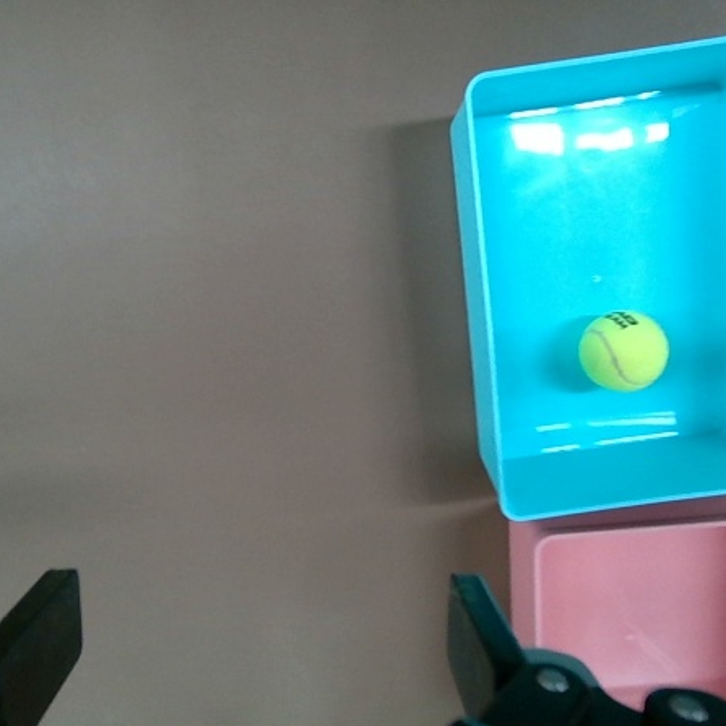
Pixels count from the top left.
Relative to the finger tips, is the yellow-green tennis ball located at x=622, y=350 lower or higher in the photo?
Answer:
Higher.
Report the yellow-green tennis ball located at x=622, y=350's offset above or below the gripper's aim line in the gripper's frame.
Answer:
Up 3.0 centimetres.
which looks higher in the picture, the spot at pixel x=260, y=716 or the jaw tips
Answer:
The jaw tips.
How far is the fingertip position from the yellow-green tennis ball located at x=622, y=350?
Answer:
41.3 centimetres.
